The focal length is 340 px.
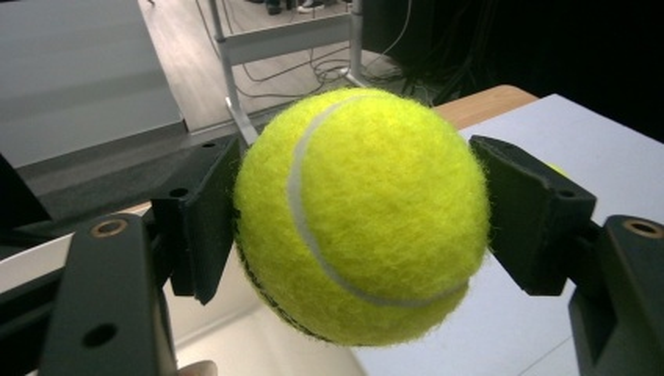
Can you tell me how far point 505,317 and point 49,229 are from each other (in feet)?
5.171

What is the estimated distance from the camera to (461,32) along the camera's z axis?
1.638 meters

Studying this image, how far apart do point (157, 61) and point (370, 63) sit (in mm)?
1356

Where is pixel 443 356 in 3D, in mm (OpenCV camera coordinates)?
(98, 146, 290)

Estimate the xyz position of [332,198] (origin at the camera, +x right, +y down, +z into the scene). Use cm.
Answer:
(0.1, 0.2, 7.4)

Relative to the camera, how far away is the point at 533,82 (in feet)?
4.699

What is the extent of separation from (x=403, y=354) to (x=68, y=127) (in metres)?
1.776

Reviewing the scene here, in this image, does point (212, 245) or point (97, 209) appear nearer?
point (212, 245)

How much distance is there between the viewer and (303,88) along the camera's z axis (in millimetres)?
2116

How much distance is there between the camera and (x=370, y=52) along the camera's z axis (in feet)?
7.550

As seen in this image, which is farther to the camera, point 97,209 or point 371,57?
point 371,57

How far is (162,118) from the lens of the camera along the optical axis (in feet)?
5.510

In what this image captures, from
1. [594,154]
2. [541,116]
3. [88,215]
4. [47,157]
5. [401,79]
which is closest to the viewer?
[594,154]

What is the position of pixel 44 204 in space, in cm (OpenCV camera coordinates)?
(-117.6, 7.0, 138.4)

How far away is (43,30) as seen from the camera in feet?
4.201

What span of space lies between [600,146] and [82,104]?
1.812 metres

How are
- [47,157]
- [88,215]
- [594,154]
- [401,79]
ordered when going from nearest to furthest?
[594,154] < [88,215] < [47,157] < [401,79]

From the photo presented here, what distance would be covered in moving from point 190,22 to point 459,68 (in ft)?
8.455

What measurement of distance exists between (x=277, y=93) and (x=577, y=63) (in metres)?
1.490

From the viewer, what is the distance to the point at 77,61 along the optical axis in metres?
1.388

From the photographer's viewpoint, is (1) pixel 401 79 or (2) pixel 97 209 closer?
(2) pixel 97 209

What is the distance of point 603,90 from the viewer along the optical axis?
3.900 feet

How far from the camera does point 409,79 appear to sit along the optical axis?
213.0 centimetres
